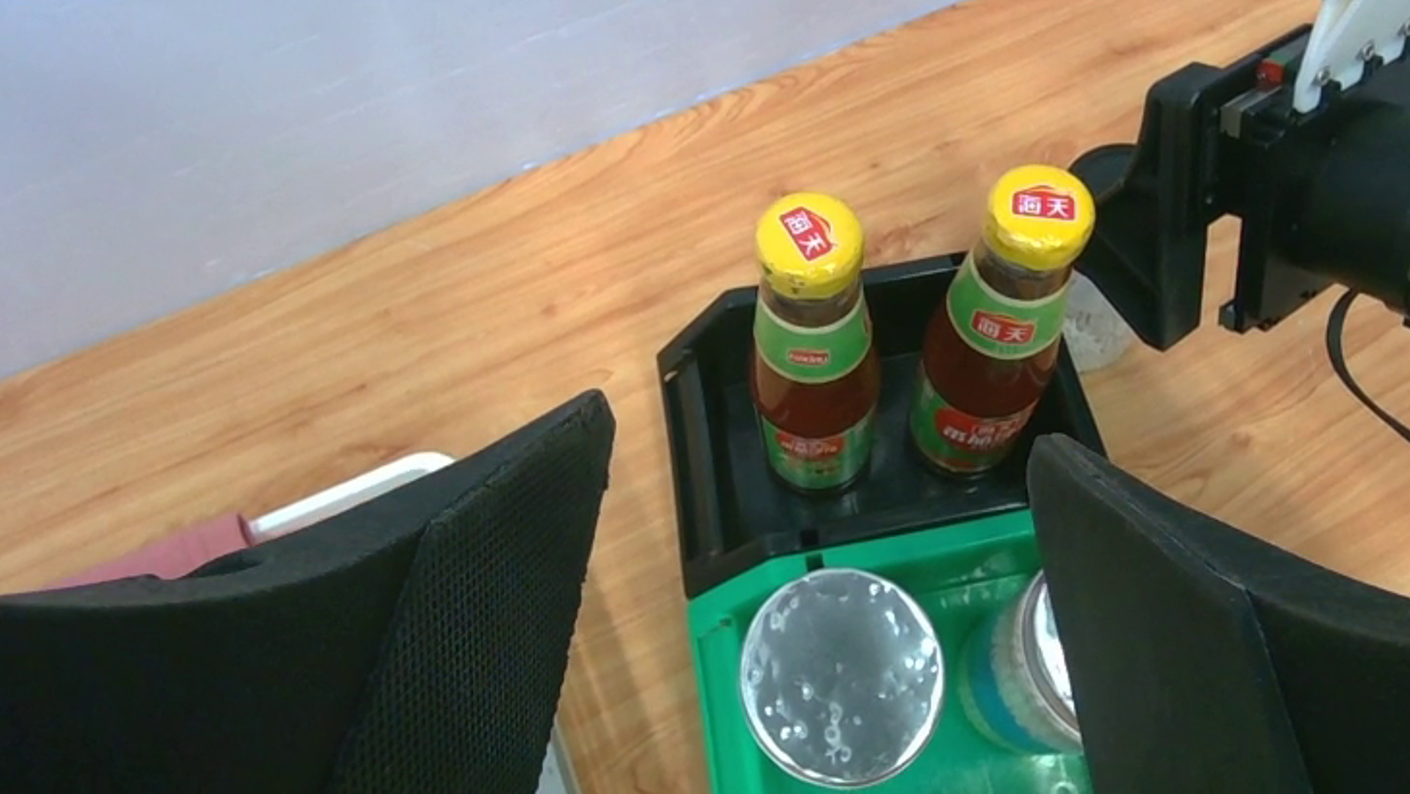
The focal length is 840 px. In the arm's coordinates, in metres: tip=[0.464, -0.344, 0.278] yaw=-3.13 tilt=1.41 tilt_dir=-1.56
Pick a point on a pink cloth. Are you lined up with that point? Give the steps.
Pink cloth: at (169, 551)
Going straight down, the gripper lands at: (825, 590)
Offset right in the picture ≈ -0.244 m
Offset up in the picture ≈ 0.025 m
Picture right, in the arm's axes = (cos(yaw), sin(yaw)) = (cos(-3.13), sin(-3.13)) = (-1.000, -0.012)
Picture up, in the arm's axes = (-sin(yaw), cos(yaw)) = (0.012, -1.000)
Move = offset right · picture right + offset up · picture up = -0.244 · (-1.000, -0.012) + 0.025 · (0.012, -1.000) = (0.244, -0.022) m
New position = tip + move = (0.464, -0.344) + (0.244, -0.022) = (0.708, -0.366) m
Distance to move = √(0.244² + (-0.022)²) = 0.245 m
Lined up (within 0.02 m)? 0.245 ≥ 0.02, so no
